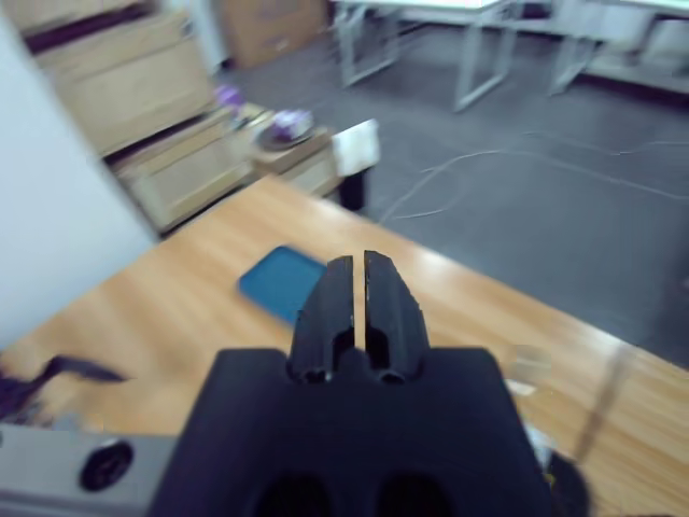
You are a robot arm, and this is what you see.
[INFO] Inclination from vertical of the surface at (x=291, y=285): 90 deg
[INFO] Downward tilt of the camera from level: 48 deg
